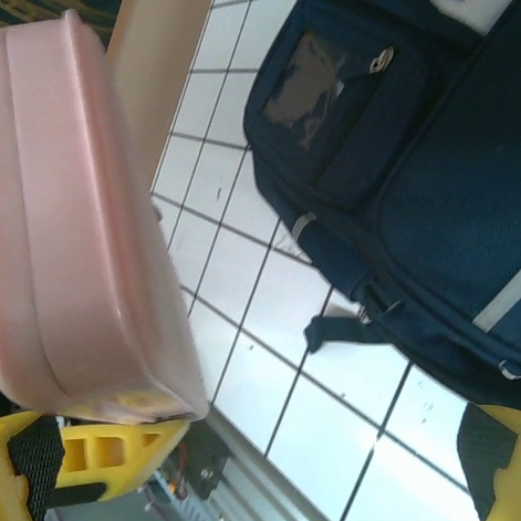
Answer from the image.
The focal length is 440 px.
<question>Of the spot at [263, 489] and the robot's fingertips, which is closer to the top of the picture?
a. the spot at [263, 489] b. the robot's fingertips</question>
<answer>b.</answer>
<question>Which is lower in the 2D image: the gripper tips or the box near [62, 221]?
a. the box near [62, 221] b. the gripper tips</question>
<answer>b.</answer>
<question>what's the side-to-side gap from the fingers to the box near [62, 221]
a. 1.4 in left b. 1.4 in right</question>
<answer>a.</answer>
